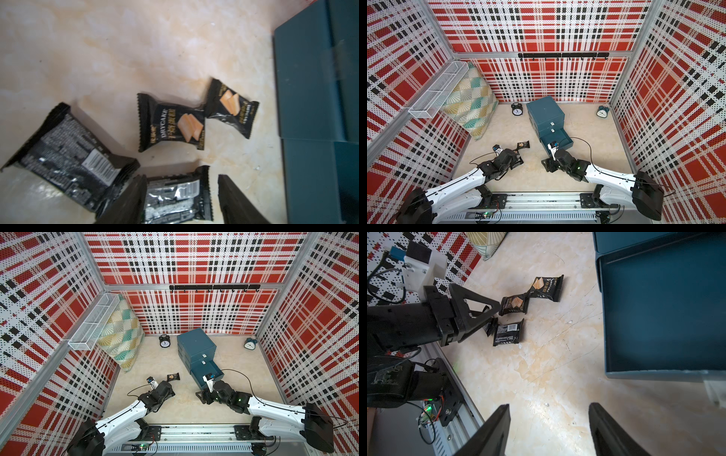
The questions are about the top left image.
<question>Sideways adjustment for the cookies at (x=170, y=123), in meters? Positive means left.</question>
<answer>+0.011</answer>
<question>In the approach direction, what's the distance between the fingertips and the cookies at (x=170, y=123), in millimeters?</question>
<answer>49</answer>
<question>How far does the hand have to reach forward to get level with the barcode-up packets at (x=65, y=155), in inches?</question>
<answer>0.3</answer>
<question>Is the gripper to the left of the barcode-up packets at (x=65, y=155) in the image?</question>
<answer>no</answer>
